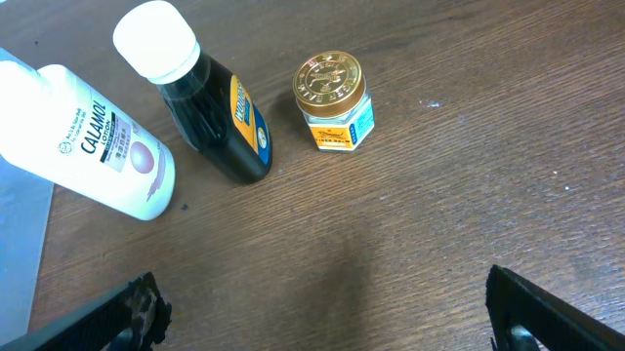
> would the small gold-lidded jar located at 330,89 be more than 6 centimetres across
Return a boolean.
False
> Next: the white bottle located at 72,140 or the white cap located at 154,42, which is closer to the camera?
white cap
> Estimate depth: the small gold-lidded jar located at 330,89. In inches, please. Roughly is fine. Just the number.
7
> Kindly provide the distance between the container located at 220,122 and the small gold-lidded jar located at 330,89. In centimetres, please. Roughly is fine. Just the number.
6
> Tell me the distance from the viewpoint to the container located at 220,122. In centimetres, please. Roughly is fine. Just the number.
16
